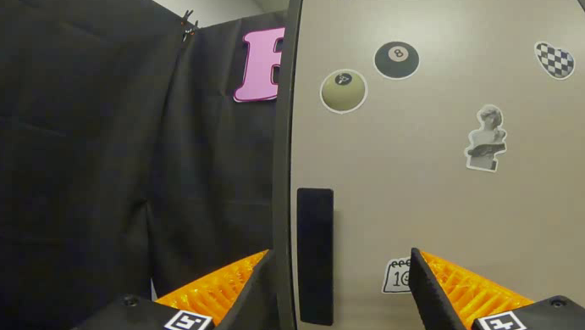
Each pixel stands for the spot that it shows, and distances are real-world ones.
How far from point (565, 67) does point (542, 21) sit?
6.6 cm

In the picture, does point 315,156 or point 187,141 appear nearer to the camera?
point 315,156

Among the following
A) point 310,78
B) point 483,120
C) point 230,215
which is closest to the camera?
point 483,120

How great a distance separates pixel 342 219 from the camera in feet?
0.766

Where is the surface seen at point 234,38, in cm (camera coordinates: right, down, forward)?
(-26.2, -57.0, 98.3)

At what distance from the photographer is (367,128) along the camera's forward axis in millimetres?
231

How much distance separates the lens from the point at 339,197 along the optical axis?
23.6 centimetres

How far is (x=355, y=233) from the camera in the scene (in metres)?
0.227

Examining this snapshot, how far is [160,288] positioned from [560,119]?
121.3cm

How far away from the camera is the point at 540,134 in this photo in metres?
0.160

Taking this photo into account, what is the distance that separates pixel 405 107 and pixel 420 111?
14 millimetres

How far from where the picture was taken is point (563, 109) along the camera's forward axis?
14.7 centimetres

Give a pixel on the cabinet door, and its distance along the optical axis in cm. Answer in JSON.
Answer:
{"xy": [454, 170], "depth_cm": 19.5}

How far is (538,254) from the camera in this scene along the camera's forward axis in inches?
5.99

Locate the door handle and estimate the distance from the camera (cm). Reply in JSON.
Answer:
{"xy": [315, 255], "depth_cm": 20.9}

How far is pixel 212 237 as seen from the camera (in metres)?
0.827

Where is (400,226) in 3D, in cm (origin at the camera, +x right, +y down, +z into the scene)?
(9.0, 6.1, 21.2)

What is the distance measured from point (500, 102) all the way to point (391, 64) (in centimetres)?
11.0

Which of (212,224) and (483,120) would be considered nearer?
(483,120)
